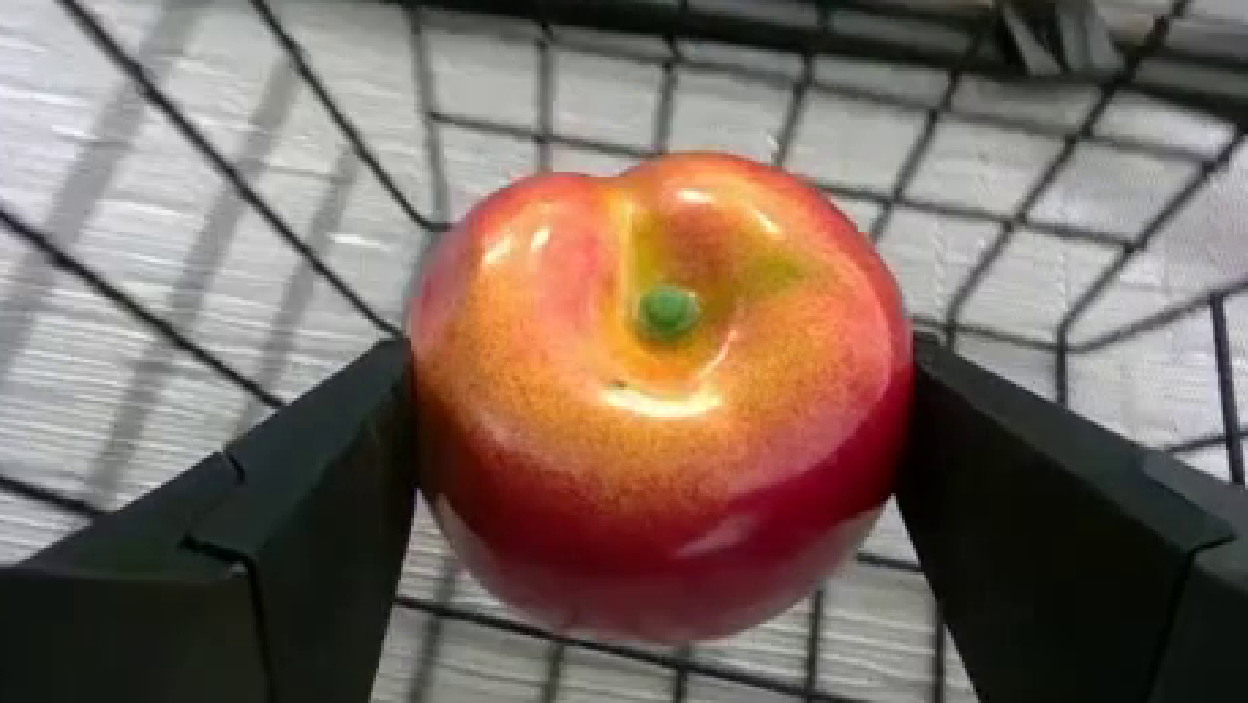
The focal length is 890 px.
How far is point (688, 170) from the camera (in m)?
0.105
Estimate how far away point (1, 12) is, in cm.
25.2
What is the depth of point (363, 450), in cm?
7.9
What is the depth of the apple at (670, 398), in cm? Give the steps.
Real size ≈ 5.2 cm
Endpoints: (420, 421), (909, 377)
Size in the image = sqrt((909 - 420)^2 + (421 - 377)^2) = 491 px
Distance from the camera = focal length * real size / size in the image = 890 * 5.2 / 491 = 9.4 cm
